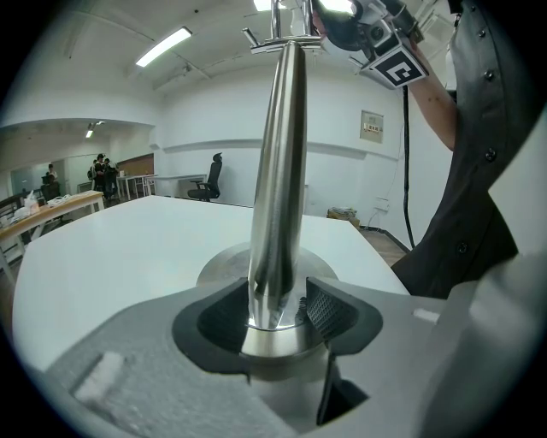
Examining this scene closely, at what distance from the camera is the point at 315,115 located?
186.0cm

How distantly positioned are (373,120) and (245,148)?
2494 mm

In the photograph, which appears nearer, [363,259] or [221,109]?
[363,259]

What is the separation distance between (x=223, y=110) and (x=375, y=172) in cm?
320.5

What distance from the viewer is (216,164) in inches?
89.81

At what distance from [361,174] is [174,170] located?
4382 mm

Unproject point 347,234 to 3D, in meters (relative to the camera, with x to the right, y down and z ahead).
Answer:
(0.200, 0.057, 0.329)

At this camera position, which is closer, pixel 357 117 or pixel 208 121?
pixel 357 117

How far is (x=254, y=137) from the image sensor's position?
218.8 cm

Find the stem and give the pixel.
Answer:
(279, 171)

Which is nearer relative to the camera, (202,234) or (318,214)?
(202,234)

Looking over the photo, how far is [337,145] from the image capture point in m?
1.972

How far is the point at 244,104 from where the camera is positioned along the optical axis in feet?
6.558

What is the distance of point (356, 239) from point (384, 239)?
252.5cm

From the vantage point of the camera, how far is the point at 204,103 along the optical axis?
2.079m

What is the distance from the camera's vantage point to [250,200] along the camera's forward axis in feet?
8.858

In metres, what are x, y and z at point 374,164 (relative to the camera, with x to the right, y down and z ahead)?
(1.824, -0.914, 1.930)

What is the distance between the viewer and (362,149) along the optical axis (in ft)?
6.155
